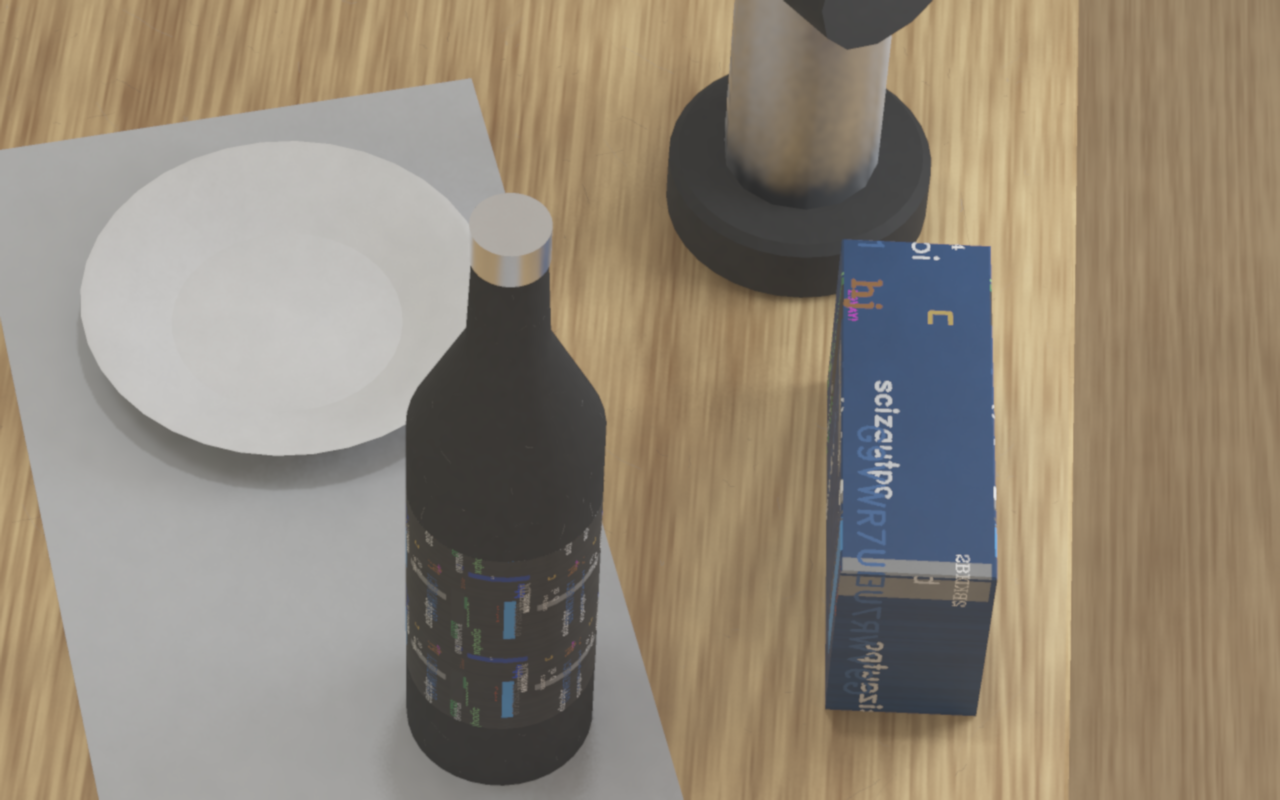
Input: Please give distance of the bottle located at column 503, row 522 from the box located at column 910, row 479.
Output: Roughly 0.20 meters.
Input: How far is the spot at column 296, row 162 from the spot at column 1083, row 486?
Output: Roughly 0.84 meters.
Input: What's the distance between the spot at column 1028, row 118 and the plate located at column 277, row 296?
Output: Roughly 0.35 meters.
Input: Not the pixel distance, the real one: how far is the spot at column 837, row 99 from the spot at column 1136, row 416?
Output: Roughly 0.87 meters.
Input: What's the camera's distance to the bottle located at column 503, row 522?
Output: Roughly 1.81 meters.
